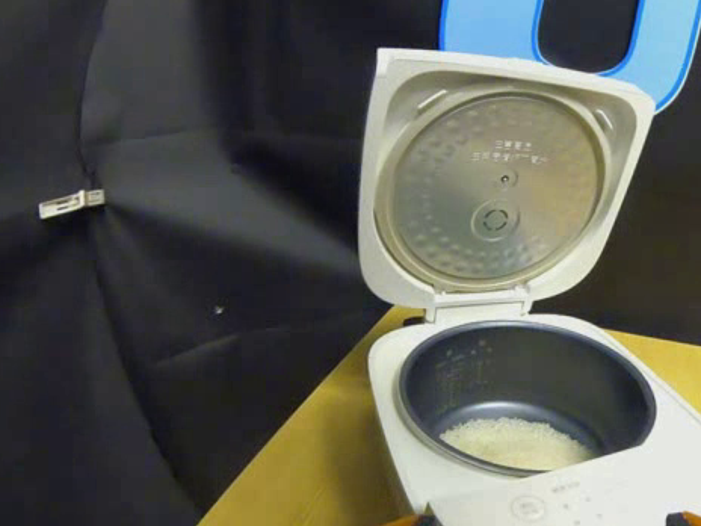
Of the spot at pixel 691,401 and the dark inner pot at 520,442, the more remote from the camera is the spot at pixel 691,401.
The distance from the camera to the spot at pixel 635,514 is 6.7 inches.
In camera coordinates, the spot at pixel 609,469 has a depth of 7.9 inches.
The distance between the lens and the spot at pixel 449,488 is 9.8 inches.
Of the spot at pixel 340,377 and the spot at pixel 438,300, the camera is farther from the spot at pixel 340,377.
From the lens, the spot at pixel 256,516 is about 14.9 inches away.
